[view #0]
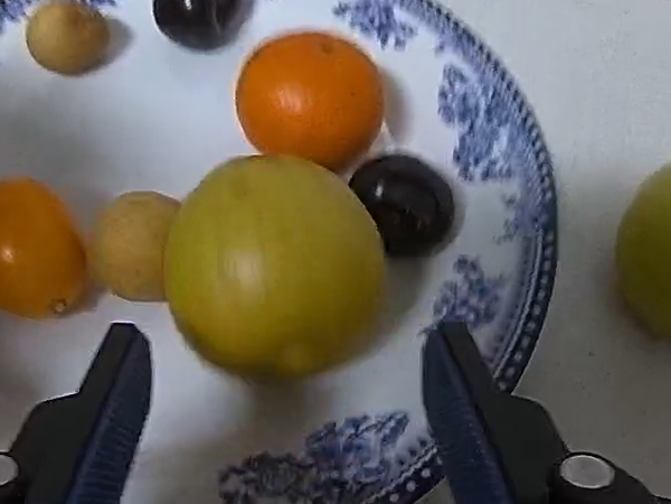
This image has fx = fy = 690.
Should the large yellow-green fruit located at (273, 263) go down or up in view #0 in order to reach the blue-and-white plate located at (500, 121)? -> Up
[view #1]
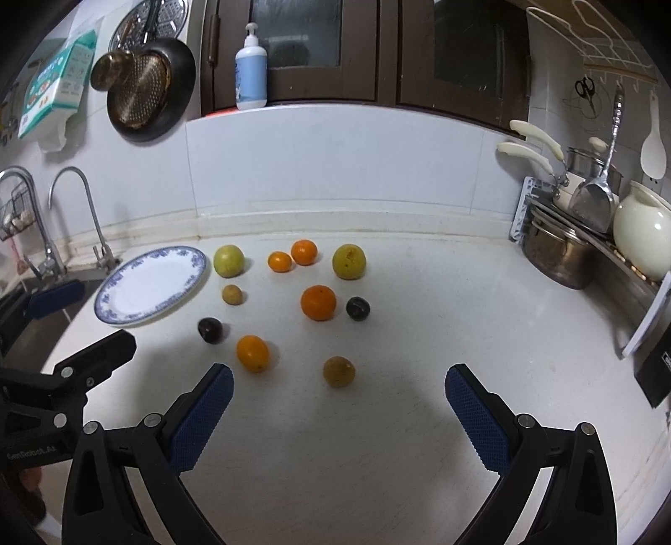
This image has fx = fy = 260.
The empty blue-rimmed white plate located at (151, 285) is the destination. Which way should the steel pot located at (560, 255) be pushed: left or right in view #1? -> Left
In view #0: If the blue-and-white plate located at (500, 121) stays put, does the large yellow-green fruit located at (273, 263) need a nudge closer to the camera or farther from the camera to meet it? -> Farther
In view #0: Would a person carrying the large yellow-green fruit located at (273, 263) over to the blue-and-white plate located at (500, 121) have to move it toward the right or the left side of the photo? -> Right
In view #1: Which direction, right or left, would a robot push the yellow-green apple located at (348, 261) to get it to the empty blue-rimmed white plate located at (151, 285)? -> Left
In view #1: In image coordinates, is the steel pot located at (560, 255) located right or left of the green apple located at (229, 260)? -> Right
